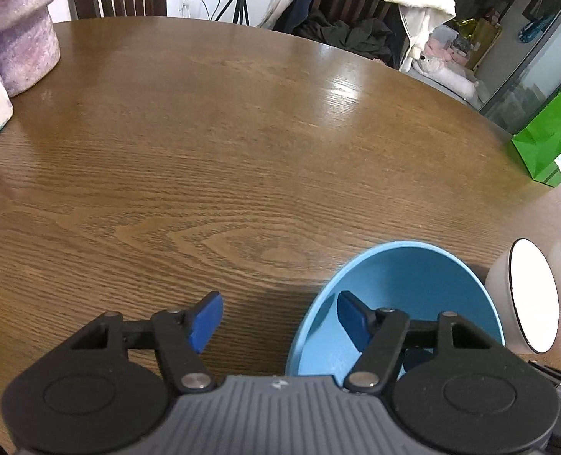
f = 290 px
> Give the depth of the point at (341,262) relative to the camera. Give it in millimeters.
222 mm.
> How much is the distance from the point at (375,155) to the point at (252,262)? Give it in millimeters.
180 mm.
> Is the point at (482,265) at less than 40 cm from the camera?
Yes.
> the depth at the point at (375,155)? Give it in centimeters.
28.9 cm.
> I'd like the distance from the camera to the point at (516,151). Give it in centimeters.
44.8 cm.
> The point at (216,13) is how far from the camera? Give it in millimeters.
1163 mm.
